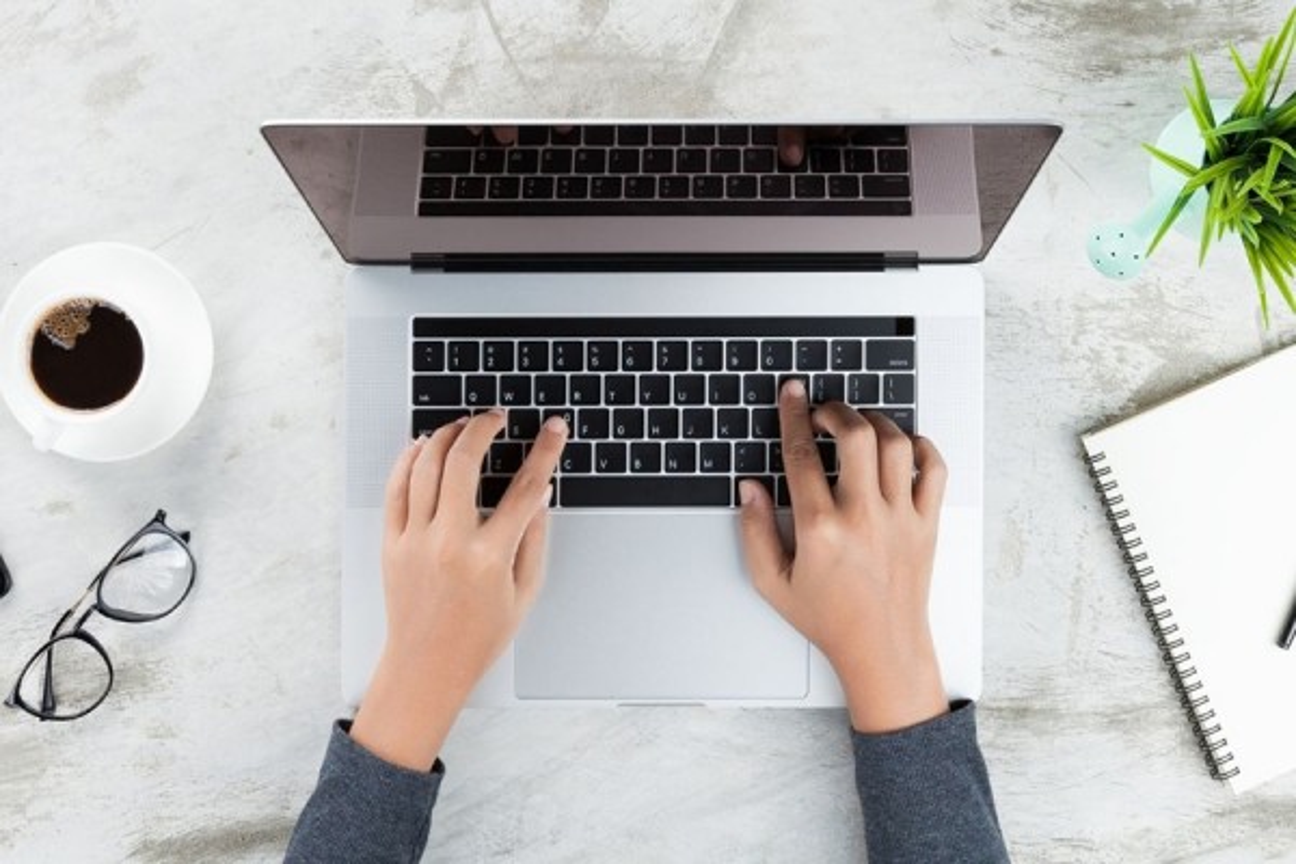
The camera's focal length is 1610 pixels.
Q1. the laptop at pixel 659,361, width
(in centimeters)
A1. 33.6

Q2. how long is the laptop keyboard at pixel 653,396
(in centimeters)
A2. 26.5

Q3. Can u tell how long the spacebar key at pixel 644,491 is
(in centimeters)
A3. 9.1

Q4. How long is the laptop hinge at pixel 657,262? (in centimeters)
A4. 27.0

